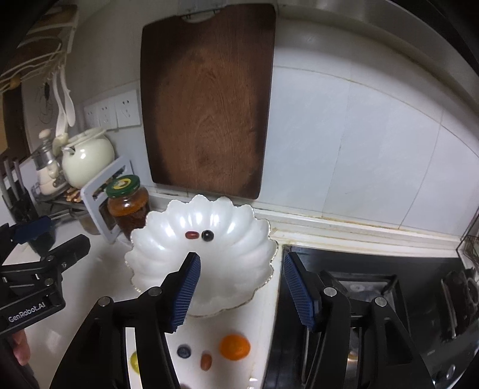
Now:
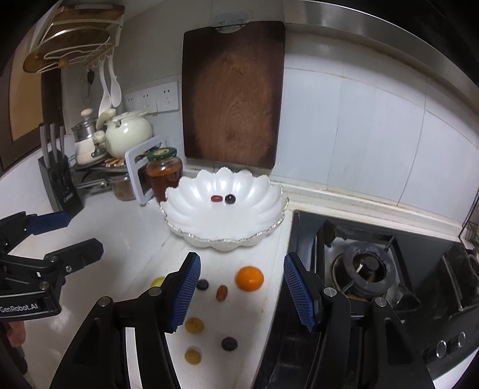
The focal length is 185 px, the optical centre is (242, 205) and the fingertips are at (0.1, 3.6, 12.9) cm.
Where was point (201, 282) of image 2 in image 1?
[182, 351]
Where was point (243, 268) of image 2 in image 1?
[227, 337]
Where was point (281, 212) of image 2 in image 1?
[270, 262]
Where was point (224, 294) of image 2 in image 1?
[209, 364]
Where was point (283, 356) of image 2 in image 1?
out of view
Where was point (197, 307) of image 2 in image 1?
[182, 373]
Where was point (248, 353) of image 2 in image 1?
out of view
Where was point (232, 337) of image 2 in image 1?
out of view
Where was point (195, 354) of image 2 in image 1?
out of view
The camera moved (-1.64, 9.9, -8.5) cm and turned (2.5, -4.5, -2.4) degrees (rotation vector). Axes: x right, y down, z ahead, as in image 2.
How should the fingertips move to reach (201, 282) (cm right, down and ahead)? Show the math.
Match in image 1: (182, 351)
Lens distortion: too large to triangulate
Depth by eye ~ 29.0 cm
Right of the camera ~ -6.8 cm
Down from the camera ~ 13.1 cm
Offset = (right, down, depth) - fingertips = (-6.8, 13.1, 29.0) - (0.1, 3.6, 12.9) = (-6.9, 9.5, 16.1) cm
Would the fingertips close on that exact spot? no
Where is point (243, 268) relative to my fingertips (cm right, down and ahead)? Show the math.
Match in image 1: (227, 337)
Lens distortion: too large to triangulate
Depth by eye ~ 29.3 cm
Right of the camera ~ 0.3 cm
Down from the camera ~ 10.4 cm
Offset = (right, down, depth) - fingertips = (0.3, 10.4, 29.3) - (0.1, 3.6, 12.9) = (0.2, 6.8, 16.4) cm
Would the fingertips close on that exact spot? no
